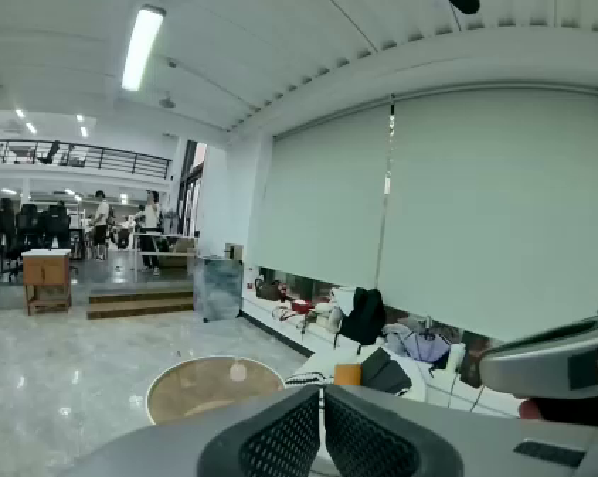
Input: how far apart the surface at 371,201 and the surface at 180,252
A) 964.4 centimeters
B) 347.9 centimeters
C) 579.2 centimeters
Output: B)
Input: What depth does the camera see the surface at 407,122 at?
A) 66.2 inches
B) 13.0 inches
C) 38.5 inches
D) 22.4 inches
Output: A)
